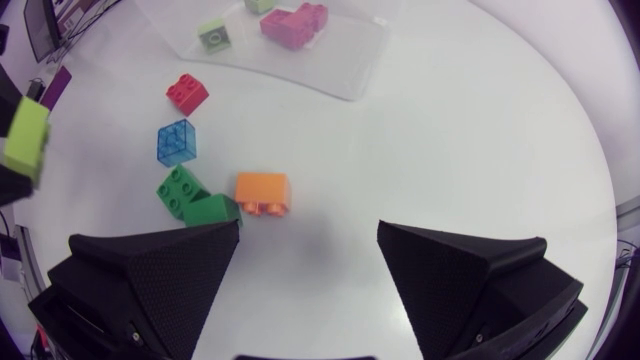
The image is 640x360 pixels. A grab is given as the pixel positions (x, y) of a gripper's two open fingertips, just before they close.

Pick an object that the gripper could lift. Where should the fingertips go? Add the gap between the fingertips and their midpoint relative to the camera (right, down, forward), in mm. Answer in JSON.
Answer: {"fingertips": [[268, 251], [275, 153]], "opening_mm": 72, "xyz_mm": [-28, 22, 158]}

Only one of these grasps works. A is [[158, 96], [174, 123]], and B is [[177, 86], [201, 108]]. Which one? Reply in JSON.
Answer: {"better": "B", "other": "slips"}

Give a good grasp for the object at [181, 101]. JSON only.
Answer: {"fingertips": [[162, 120], [216, 75]]}

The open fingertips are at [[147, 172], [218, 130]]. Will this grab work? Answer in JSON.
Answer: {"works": true}

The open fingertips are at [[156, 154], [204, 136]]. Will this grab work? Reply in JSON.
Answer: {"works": true}

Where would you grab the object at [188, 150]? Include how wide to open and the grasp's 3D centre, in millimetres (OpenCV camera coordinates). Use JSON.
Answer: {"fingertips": [[150, 164], [212, 135]], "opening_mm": 70, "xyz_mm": [-116, -16, 177]}

